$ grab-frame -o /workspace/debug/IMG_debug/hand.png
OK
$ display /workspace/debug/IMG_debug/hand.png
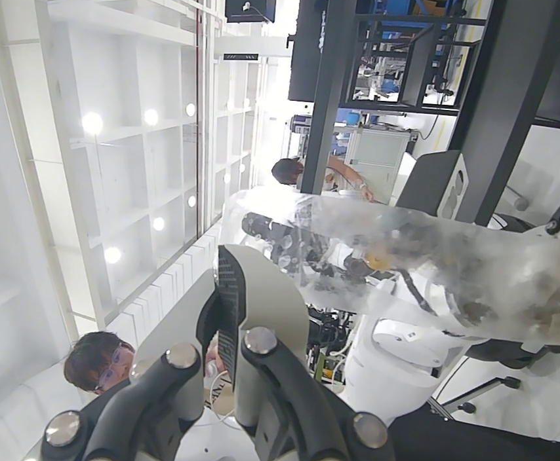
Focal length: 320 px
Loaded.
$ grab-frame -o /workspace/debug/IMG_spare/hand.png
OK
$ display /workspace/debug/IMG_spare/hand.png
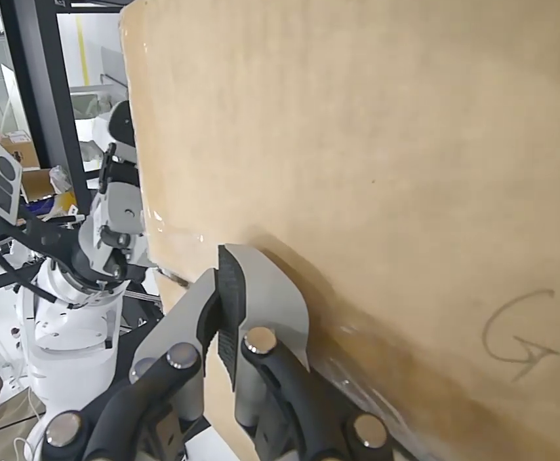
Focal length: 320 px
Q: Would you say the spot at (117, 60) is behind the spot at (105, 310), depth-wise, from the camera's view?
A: Yes.
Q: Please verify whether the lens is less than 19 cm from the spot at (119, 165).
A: No.
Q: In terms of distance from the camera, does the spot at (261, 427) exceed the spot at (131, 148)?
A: No.
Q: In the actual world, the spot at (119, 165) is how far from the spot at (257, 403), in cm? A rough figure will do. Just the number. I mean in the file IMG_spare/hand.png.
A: 22
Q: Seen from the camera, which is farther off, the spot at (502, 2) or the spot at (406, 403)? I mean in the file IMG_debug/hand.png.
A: spot at (502, 2)
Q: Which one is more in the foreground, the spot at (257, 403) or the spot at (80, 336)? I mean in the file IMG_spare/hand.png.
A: spot at (257, 403)
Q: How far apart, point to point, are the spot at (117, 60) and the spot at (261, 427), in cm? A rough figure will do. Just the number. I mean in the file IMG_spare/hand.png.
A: 188
